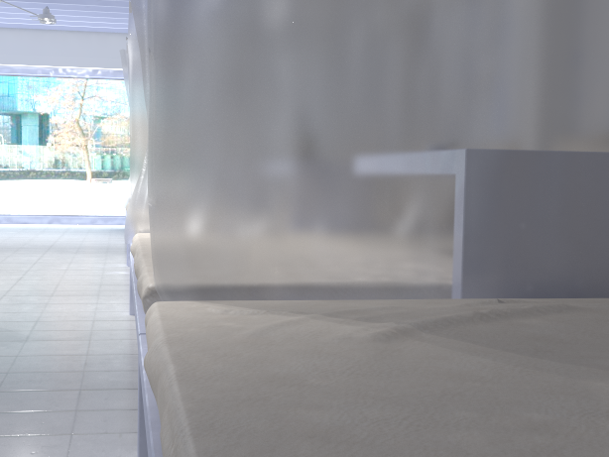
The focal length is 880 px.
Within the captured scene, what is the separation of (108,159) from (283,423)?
12.3 metres

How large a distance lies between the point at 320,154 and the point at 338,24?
308 mm

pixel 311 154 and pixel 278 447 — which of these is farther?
pixel 311 154

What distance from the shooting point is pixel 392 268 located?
2.15 meters

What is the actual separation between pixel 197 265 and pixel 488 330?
0.72 meters

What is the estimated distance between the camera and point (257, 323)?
1.59 meters

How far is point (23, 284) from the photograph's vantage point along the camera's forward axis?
205 inches

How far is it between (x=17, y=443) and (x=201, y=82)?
0.99 meters

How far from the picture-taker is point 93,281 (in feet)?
17.8

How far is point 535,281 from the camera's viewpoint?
7.29 ft

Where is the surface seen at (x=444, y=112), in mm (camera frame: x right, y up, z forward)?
(342, 283, 2164)

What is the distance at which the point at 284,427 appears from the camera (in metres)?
0.95

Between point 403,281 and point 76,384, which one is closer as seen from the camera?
point 403,281

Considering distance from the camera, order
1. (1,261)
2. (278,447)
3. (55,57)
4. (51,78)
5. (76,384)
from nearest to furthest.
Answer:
(278,447) → (76,384) → (1,261) → (55,57) → (51,78)

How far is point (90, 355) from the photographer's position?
3212 millimetres

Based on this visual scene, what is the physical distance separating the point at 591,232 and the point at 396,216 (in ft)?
1.71

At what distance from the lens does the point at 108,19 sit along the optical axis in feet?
34.0

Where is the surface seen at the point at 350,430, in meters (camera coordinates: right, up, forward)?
(0.05, -0.22, 0.95)

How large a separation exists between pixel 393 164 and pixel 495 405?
3.71 feet

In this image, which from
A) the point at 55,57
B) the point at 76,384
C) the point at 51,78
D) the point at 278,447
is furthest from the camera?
the point at 51,78

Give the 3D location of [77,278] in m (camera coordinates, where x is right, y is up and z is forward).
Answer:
(-1.45, -0.32, 5.56)

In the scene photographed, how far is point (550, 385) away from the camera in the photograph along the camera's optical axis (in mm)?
1185

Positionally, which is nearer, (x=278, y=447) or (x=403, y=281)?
(x=278, y=447)
